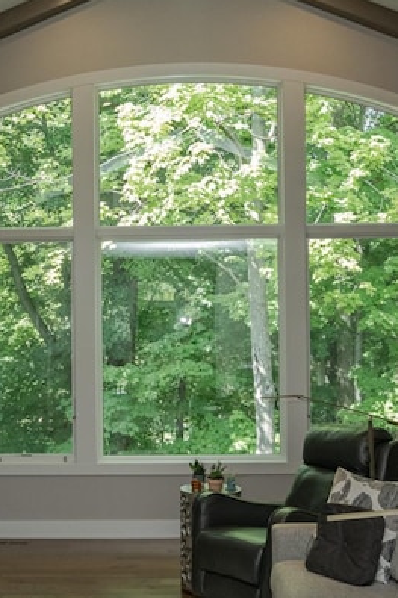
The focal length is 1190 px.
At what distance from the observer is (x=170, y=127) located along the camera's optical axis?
8400 millimetres

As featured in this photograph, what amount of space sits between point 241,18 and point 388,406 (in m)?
2.90

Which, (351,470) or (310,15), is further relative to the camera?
(310,15)

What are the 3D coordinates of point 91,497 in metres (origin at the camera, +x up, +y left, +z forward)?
(-1.37, 0.74, 8.33)

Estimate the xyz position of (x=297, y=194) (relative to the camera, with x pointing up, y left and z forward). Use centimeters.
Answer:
(73, -69, 835)

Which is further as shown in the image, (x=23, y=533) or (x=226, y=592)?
(x=23, y=533)

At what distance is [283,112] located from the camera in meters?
8.34

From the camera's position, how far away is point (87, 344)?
27.4 ft

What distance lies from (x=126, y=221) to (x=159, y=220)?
0.24m

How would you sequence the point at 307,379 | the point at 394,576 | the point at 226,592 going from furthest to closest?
the point at 307,379 > the point at 226,592 > the point at 394,576

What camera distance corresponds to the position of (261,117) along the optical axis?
8.40 metres

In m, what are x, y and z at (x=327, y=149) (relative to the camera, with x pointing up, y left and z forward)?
(1.06, -0.91, 8.41)

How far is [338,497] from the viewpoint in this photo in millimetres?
5434

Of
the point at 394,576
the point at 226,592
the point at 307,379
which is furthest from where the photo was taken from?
the point at 307,379

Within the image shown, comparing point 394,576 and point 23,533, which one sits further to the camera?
point 23,533

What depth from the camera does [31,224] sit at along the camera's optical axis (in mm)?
8467

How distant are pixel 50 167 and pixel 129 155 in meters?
0.57

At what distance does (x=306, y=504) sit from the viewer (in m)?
6.27

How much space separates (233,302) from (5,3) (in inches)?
102

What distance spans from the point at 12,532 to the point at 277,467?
1884 millimetres

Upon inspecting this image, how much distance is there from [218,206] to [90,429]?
1797mm

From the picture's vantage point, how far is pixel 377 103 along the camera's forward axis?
8.35 meters

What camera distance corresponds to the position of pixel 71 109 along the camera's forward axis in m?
8.42
